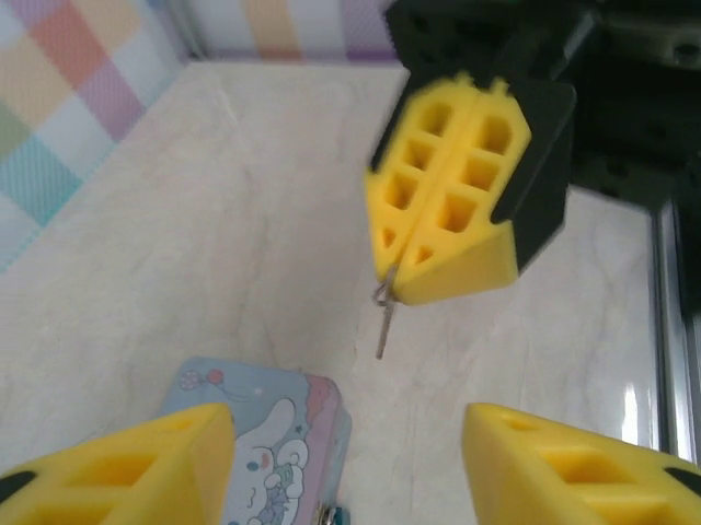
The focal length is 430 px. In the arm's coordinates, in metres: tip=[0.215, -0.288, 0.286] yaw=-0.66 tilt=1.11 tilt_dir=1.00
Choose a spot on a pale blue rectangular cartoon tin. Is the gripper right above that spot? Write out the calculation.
Pale blue rectangular cartoon tin: at (290, 416)
Where the gripper would land: below the picture
Error right in the picture ≈ -0.073 m
Error up in the picture ≈ 0.068 m
Picture right, in the arm's axes = (cos(yaw), sin(yaw)) = (cos(-0.66), sin(-0.66)) = (0.790, -0.613)
Picture up, in the arm's axes = (-sin(yaw), cos(yaw)) = (0.613, 0.790)
Move = error right · picture right + error up · picture up = -0.073 · (0.790, -0.613) + 0.068 · (0.613, 0.790) = (-0.016, 0.098) m
Goal = tip + move = (0.215, -0.288) + (-0.016, 0.098) = (0.199, -0.190) m
Distance to move = √((-0.016)² + 0.098²) = 0.099 m
Lined up (within 0.02 m)? 0.099 ≥ 0.02, so no
